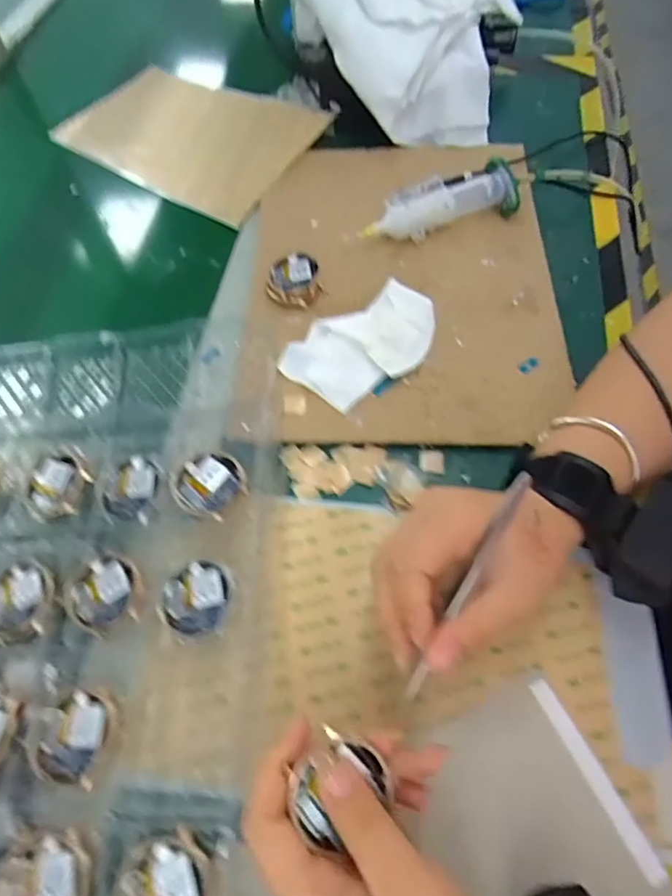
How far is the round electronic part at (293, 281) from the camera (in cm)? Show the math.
Edges: (294, 252), (294, 309)
True size ≈ 4.6 cm
Size in the image = 309 - 252 = 57 px
Focal length ≈ 540 px
Distance from the camera = focal length × true size / size in the image = 540 × 4.6 / 57 = 43.6 cm
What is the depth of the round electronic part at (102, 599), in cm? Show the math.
Edges: (102, 554), (102, 635)
True size ≈ 4.8 cm
Size in the image = 635 - 554 = 81 px
Distance from the camera = focal length × true size / size in the image = 540 × 4.8 / 81 = 32.0 cm
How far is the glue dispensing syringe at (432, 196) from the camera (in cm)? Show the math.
Edges: (363, 233), (519, 193)
True size ≈ 14.0 cm
Size in the image = √((519 - 363)² + (233 - 193)²) = 161 px
Distance from the camera = focal length × true size / size in the image = 540 × 14.0 / 161 = 47.0 cm
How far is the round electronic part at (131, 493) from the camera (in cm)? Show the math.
Edges: (141, 454), (141, 523)
True size ≈ 4.5 cm
Size in the image = 523 - 454 = 69 px
Distance from the camera = focal length × true size / size in the image = 540 × 4.5 / 69 = 35.2 cm
